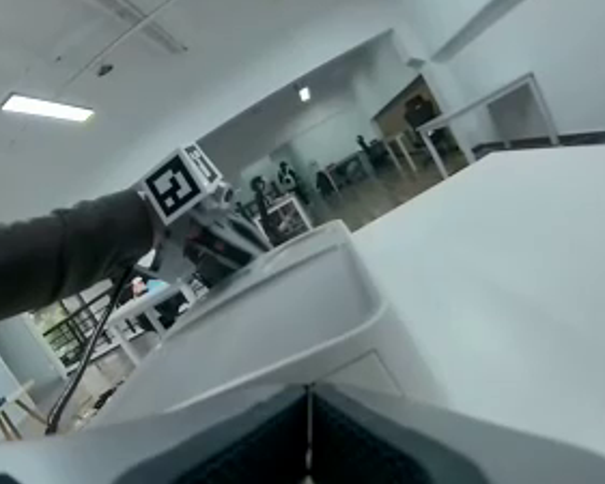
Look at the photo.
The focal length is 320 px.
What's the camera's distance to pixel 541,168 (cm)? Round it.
Its depth is about 37 centimeters.
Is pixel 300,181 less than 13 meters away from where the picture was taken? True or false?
True
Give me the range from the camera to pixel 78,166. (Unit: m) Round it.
About 4.35 meters.
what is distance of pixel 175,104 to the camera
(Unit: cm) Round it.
Maybe 416 centimeters.
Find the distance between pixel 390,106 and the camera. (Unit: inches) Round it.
Pixel 390,106 sits about 201 inches away.
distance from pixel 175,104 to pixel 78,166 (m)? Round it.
Somewhere around 1.83 meters.
